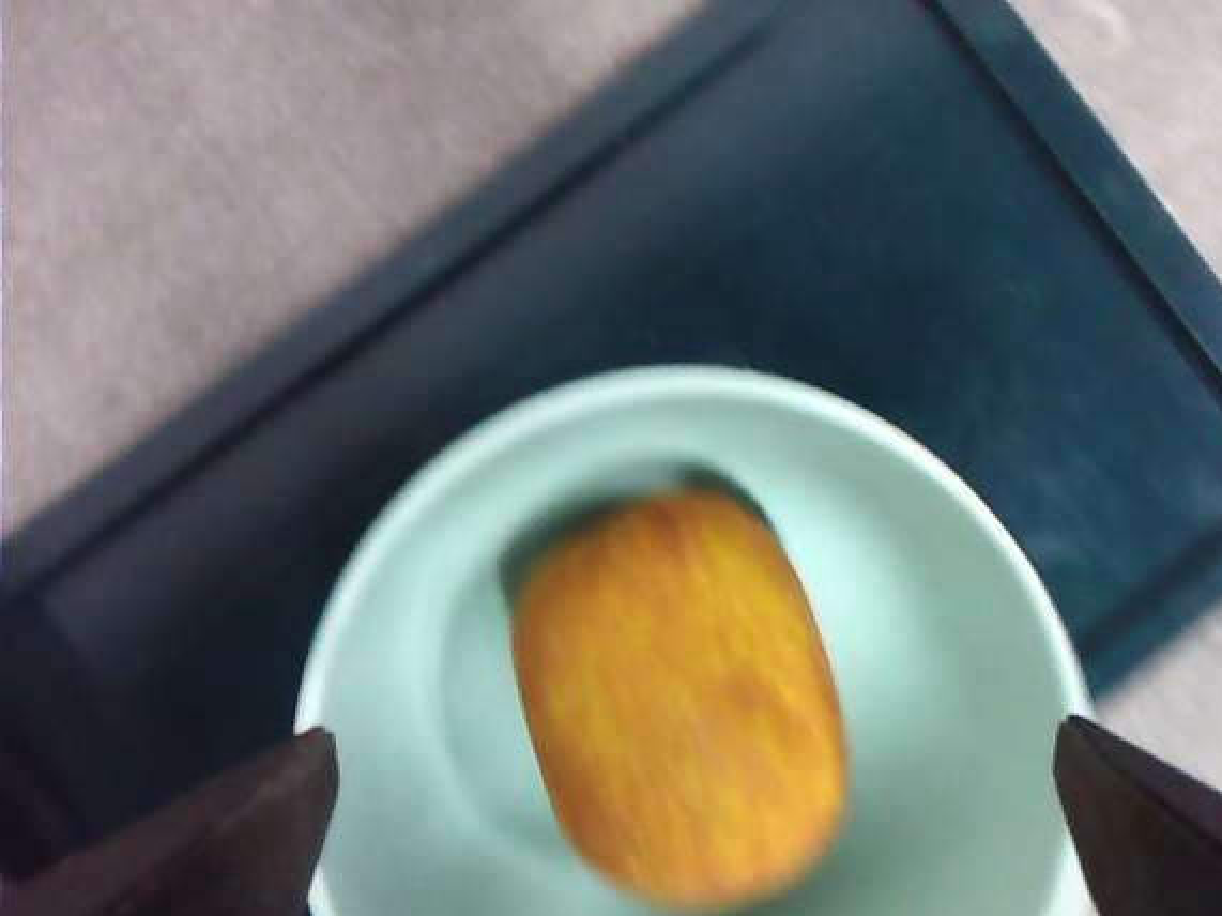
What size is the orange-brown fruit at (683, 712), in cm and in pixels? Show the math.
True span ≈ 7.1 cm
Edges: (625, 509), (738, 904)
Apparent span = √((738 − 625)² + (904 − 509)²) = 411 px
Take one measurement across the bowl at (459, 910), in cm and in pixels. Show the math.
True span ≈ 12.3 cm
Edges: (300, 696), (1083, 696)
Apparent span = 1083 − 300 = 783 px
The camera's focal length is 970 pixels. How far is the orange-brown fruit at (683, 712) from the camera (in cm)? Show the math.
Distance from the camera = focal length × true span ÷ apparent span = 970 × 7.1 ÷ 411 = 16.8 cm
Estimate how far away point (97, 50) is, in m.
0.209
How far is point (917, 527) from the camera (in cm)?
16.7
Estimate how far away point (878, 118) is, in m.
0.206
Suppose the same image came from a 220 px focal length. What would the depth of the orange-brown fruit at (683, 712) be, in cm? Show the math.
Distance from the camera = focal length × true span ÷ apparent span = 220 × 7.1 ÷ 411 = 3.8 cm
